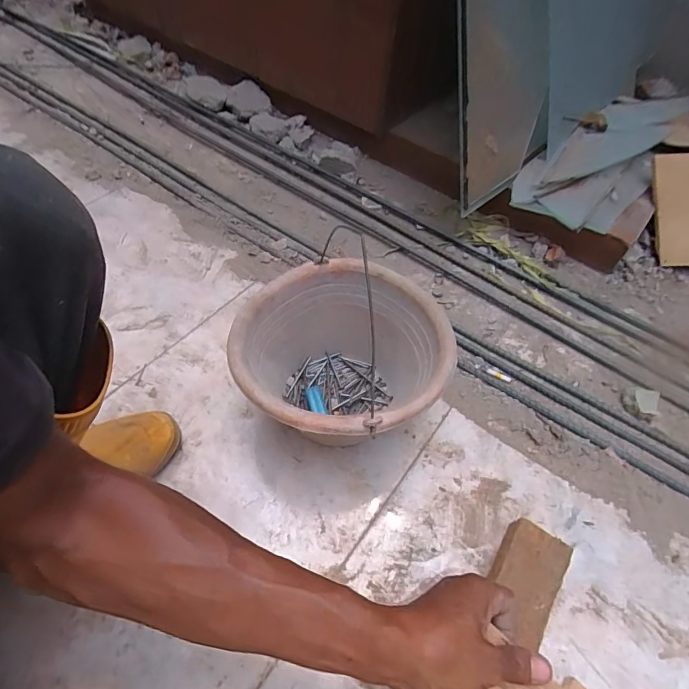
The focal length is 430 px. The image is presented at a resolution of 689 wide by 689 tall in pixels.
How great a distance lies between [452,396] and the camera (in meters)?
0.657

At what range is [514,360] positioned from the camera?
27.71 inches

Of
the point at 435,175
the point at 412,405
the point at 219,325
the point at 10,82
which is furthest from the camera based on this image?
the point at 10,82

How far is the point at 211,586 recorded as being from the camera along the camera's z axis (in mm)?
274

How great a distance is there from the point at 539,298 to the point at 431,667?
26.30 inches

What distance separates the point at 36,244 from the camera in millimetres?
237

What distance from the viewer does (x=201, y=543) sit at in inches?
11.10

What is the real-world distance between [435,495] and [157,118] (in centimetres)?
110.6

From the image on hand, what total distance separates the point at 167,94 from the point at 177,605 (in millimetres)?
1284

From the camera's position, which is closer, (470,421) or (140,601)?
(140,601)

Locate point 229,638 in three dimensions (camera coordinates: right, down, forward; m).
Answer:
(-0.072, 0.186, 0.273)

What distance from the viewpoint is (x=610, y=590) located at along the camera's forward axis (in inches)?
20.44

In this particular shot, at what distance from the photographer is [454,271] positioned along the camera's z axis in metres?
0.819

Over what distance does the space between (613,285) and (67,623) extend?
3.199 feet

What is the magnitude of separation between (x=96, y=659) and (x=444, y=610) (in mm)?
386

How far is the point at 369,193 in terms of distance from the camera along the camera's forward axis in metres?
0.949

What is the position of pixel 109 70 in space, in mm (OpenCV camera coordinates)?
(-686, -804, 1254)

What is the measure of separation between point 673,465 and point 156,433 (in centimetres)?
71.0

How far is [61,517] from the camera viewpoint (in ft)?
0.847

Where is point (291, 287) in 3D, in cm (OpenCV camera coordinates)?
(-6.9, -7.6, 57.1)

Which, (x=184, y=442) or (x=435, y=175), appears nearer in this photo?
(x=184, y=442)

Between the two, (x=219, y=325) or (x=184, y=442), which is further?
(x=219, y=325)

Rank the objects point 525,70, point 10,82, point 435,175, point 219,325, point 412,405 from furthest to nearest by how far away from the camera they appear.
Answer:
point 10,82
point 435,175
point 525,70
point 219,325
point 412,405
